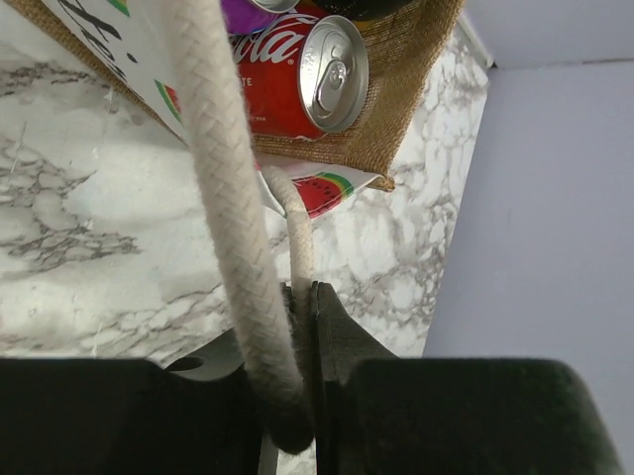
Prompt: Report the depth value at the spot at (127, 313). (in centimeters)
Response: 25.8

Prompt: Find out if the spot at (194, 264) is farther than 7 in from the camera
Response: yes

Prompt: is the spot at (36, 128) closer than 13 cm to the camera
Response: no

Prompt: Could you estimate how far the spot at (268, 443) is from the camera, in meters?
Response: 0.080

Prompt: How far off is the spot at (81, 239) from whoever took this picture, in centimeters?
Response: 22.6

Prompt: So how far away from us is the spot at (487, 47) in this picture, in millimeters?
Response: 620

